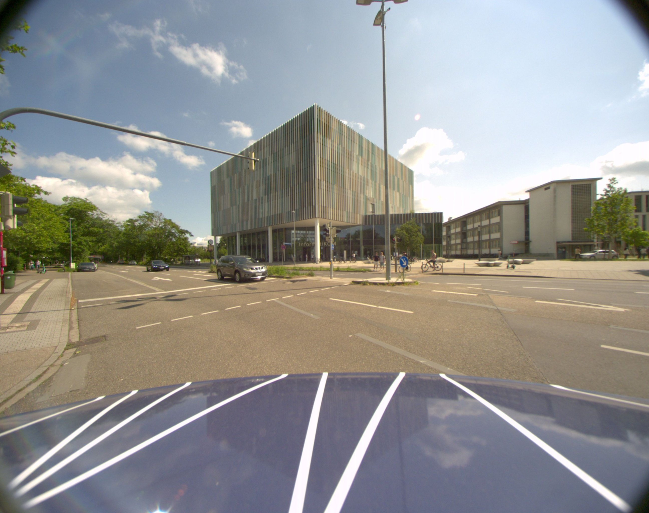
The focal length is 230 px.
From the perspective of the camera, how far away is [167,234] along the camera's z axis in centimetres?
6535

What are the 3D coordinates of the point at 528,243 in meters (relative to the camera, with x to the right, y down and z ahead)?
(38.88, -2.94, 43.61)

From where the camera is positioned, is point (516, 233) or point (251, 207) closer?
point (516, 233)

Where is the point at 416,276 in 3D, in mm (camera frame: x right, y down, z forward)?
(7105, 1363, 17945)

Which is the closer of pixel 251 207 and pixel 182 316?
pixel 182 316

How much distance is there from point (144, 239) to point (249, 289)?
75.4m

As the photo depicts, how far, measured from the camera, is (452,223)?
226ft

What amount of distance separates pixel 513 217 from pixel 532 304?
50.0m

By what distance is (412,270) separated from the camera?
884 inches

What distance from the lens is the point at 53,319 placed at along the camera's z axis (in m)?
6.82

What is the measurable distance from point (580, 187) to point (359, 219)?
1444 inches

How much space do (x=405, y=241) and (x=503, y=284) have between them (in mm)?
17870

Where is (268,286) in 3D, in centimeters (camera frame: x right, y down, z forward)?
(-318, 150, 1252)

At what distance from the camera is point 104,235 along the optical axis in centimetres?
6205

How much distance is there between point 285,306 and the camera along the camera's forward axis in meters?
7.57

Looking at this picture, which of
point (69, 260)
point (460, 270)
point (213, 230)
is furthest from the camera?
point (213, 230)

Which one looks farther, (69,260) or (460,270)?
(69,260)

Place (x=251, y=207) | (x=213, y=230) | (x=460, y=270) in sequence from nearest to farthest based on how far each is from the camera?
(x=460, y=270) → (x=251, y=207) → (x=213, y=230)

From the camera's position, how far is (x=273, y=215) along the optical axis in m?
48.6

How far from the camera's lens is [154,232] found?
6548 cm

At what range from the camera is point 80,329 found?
19.4 ft

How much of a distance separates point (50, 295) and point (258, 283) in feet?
28.5

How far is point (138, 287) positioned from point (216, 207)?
59.8 m
